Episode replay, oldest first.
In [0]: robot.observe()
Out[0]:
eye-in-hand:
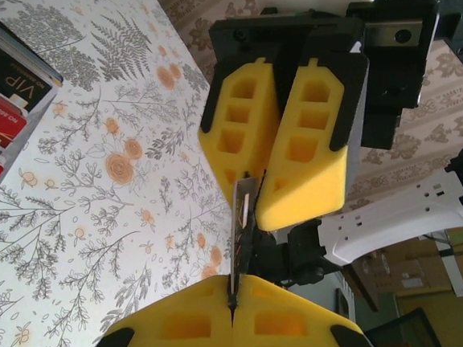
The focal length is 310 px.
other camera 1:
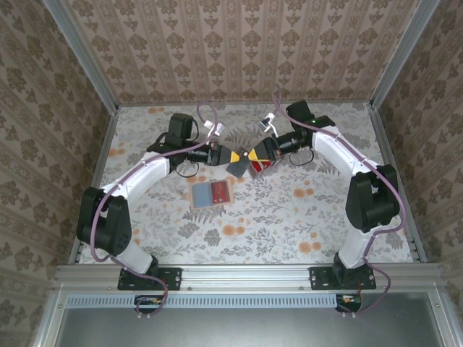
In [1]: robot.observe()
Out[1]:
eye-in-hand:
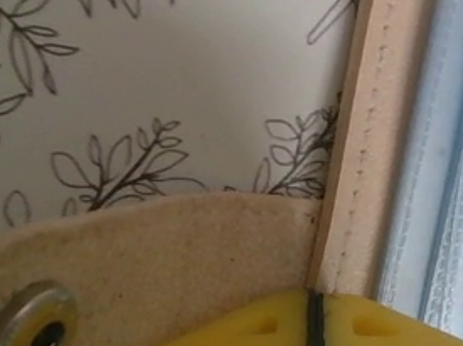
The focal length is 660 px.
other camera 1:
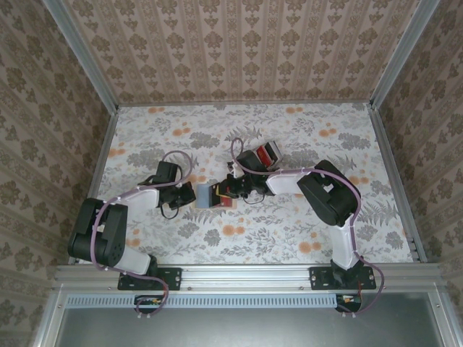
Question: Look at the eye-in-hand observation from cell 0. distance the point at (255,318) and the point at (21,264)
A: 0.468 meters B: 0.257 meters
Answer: B

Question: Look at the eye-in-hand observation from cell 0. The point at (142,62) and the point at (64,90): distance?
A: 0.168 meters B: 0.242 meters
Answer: A

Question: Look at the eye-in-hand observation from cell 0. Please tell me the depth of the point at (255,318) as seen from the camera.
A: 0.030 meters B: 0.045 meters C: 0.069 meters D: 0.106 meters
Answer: C

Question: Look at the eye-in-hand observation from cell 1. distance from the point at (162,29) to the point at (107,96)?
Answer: 0.011 meters

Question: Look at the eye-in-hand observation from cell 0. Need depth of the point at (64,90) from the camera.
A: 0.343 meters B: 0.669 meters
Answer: A

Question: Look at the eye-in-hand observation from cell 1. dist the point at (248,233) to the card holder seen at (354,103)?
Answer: 0.023 meters

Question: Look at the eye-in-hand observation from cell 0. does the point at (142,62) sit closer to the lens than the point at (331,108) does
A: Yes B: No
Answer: B

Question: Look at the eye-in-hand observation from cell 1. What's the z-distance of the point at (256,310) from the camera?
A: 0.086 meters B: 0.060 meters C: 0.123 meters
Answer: A

